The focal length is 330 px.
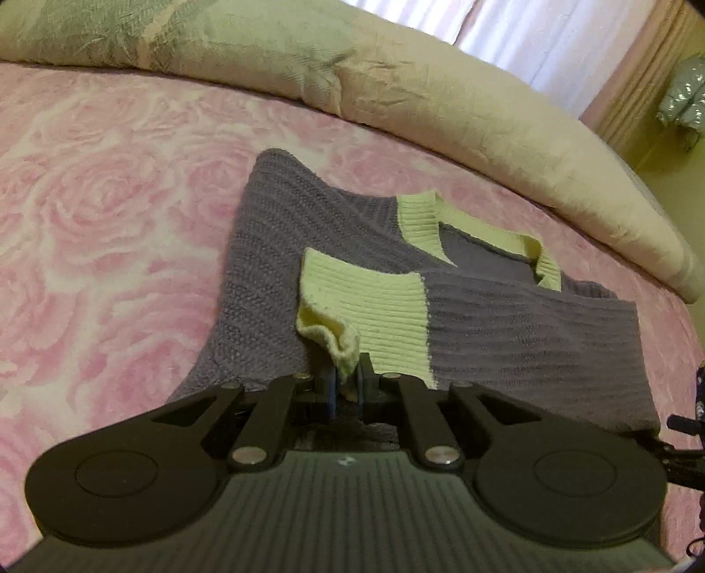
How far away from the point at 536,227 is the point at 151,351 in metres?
0.433

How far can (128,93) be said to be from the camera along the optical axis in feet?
0.864

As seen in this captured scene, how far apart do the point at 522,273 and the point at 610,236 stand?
0.325 meters

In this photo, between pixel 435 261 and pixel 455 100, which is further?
pixel 455 100

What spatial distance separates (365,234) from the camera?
212mm

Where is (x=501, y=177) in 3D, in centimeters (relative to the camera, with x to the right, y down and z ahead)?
(20.4, -14.4, 38.8)

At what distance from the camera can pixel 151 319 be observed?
0.151 m

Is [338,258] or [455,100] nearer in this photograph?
[338,258]

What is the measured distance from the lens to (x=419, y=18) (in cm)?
100.5

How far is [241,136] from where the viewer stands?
0.273 metres

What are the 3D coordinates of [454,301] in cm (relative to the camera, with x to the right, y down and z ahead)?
(6.4, 1.0, 18.9)

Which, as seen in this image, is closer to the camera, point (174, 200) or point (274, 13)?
point (174, 200)

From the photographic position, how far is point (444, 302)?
0.617ft

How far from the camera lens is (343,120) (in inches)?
14.00

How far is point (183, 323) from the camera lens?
158mm

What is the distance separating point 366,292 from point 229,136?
0.671ft

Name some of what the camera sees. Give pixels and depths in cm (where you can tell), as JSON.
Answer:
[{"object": "grey sweater", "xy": [274, 264], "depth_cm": 16.8}, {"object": "yellow-green cuff", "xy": [361, 318]}]

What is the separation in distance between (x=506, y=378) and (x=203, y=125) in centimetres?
32.6
